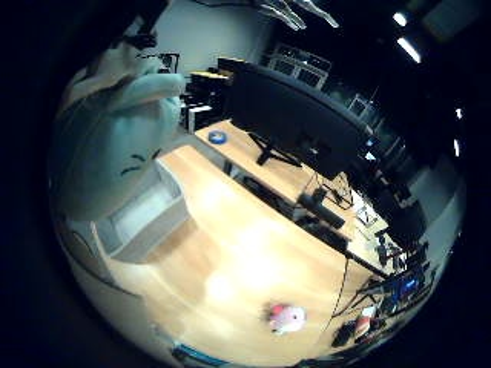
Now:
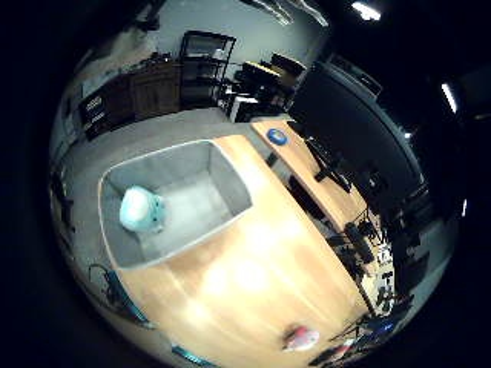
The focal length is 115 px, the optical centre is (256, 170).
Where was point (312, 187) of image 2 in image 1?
[255, 172]
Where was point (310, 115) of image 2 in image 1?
[241, 110]
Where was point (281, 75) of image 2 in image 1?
[229, 78]
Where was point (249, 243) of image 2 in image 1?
[202, 231]
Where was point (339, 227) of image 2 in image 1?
[292, 200]
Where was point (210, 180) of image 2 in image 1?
[164, 189]
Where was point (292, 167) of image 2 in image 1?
[234, 161]
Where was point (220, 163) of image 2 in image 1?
[162, 173]
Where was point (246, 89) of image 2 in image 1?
[198, 99]
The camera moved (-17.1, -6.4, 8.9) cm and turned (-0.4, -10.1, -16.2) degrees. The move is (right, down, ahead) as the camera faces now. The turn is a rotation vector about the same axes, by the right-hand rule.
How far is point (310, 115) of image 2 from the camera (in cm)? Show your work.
In image 1: (241, 110)
Lens distortion: too large to triangulate
Depth: about 57.3 cm
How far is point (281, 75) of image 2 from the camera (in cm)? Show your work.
In image 1: (229, 78)
Lens distortion: too large to triangulate
Depth: about 197.7 cm
